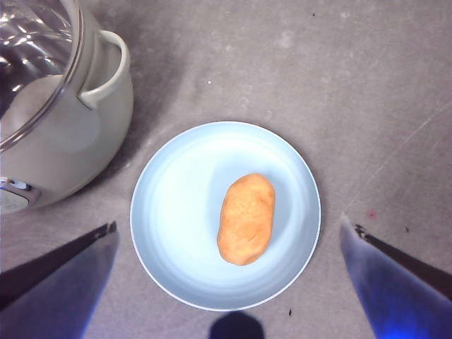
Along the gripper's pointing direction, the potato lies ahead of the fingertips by 6.4 inches.
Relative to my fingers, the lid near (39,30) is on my left.
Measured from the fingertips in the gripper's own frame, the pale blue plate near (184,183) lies 2.2 inches left, 3.0 inches down and 9.1 inches forward.
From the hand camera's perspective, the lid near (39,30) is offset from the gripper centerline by 3.5 inches up.
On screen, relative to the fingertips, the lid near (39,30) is higher.
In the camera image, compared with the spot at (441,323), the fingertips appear higher.
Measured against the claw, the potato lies right.
